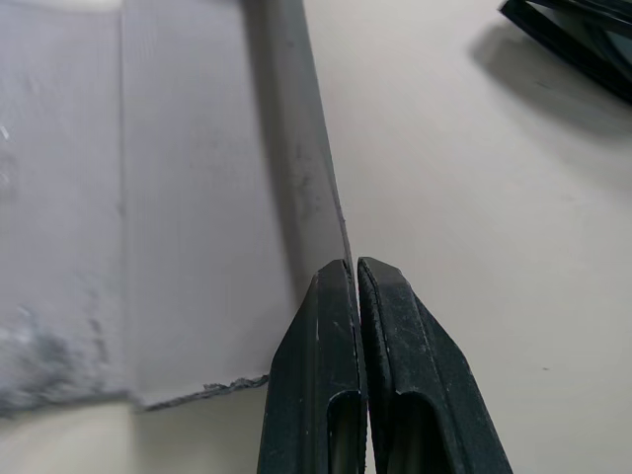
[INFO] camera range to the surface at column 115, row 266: 4.5 inches.
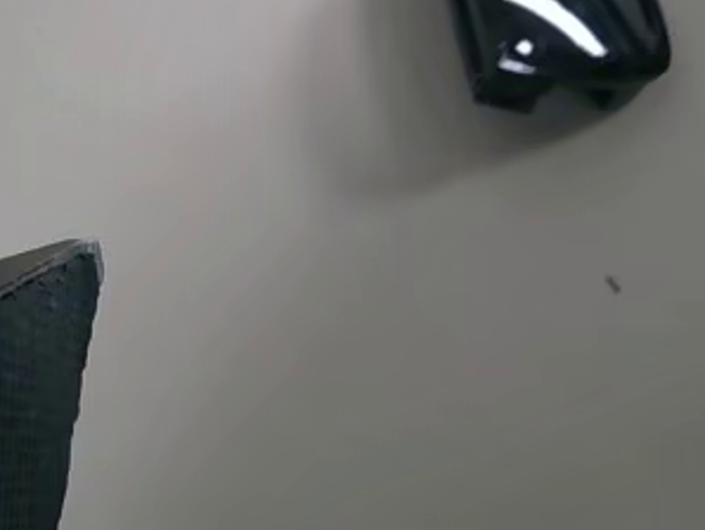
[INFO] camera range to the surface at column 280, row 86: 7.5 inches.
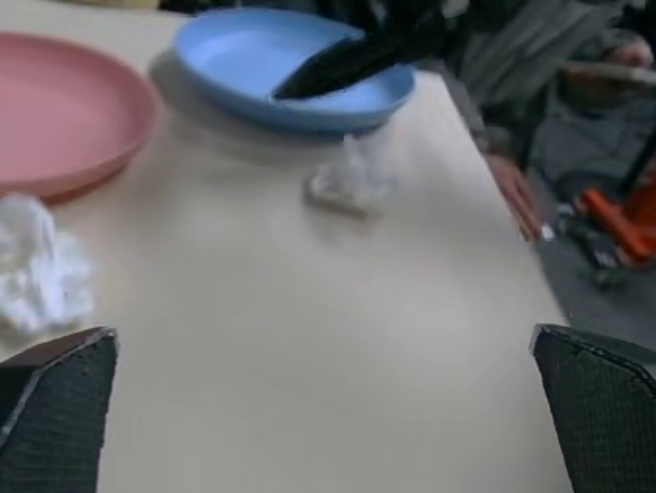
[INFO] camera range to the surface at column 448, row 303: 12.9 inches.
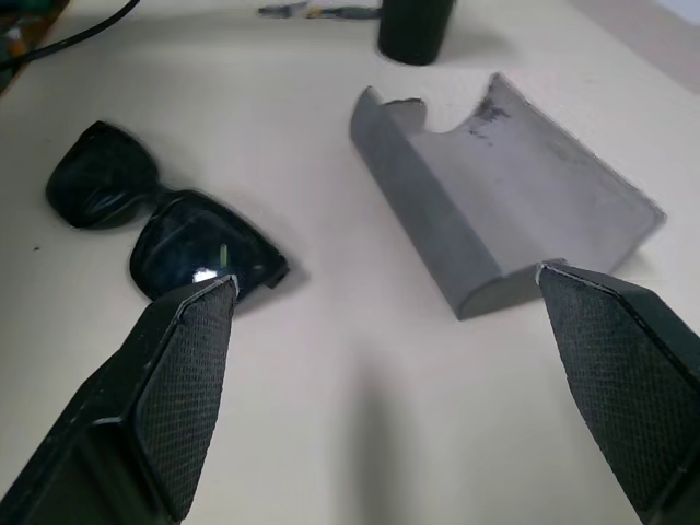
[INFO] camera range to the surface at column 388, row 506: 5.6 inches.
